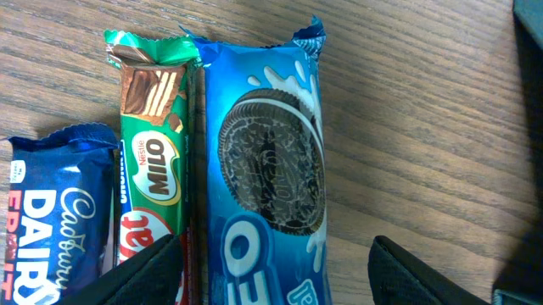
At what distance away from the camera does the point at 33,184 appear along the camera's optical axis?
0.296 feet

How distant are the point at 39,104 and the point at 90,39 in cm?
3.5

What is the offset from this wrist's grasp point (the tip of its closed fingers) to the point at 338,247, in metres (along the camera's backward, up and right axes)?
(-0.035, -0.011, 0.032)

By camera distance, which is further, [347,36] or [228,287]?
[347,36]

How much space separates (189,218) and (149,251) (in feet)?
0.092

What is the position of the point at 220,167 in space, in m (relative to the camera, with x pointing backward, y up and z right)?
(-0.088, -0.005, -0.017)

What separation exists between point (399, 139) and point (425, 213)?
0.134 feet

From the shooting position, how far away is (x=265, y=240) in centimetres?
8.4

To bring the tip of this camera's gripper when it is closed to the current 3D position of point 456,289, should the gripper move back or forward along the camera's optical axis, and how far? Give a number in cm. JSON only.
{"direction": "back", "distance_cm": 3.6}

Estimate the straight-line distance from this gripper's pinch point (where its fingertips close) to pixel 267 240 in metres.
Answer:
0.014

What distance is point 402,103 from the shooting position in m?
0.145

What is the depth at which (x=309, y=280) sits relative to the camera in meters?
0.086

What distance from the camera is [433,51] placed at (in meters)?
0.153

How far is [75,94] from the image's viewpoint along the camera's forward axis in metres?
0.115

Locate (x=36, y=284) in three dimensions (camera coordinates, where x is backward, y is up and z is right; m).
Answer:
(-0.087, -0.042, -0.075)

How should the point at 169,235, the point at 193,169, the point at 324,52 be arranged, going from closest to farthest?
the point at 169,235, the point at 193,169, the point at 324,52

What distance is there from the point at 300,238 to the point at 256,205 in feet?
0.057

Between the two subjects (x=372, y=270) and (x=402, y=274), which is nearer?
(x=402, y=274)

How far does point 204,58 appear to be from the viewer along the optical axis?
9.7cm

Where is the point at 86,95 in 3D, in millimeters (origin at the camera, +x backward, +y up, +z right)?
(-116, 25, -79)

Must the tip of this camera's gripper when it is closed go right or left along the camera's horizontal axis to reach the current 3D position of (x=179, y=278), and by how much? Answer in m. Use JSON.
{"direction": "left", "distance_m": 0.032}

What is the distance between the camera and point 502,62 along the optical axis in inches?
6.37

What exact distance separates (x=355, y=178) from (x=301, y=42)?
7.3cm

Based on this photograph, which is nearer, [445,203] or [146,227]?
[146,227]

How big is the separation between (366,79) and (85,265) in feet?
0.476

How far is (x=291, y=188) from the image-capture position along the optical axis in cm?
8.6

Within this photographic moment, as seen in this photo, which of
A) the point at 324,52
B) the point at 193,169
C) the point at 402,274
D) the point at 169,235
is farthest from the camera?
the point at 324,52
